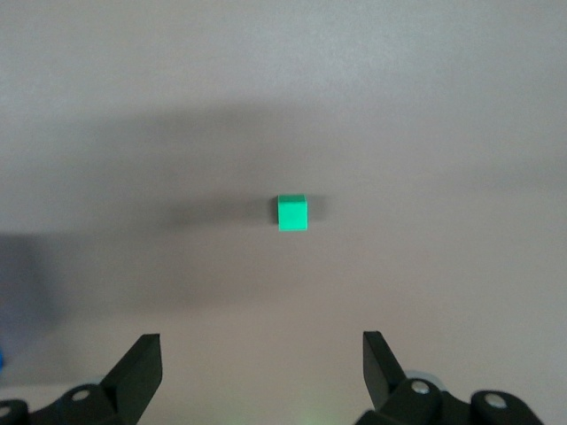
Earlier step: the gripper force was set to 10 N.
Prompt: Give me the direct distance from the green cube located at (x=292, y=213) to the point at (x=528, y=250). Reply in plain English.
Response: The segment joining the green cube located at (x=292, y=213) and the point at (x=528, y=250) has a length of 34.5 cm.

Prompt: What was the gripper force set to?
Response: 10 N

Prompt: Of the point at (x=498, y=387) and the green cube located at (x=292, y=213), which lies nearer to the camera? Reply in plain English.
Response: Of the point at (x=498, y=387) and the green cube located at (x=292, y=213), the camera is closer to the green cube located at (x=292, y=213).

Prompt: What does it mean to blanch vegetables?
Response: Boil briefly, then chill in ice water

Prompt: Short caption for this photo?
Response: Green cube on a plain grey surface

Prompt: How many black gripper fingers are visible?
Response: Two black gripper fingers are visible.

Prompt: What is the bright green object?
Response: It is a small cube-shaped block.

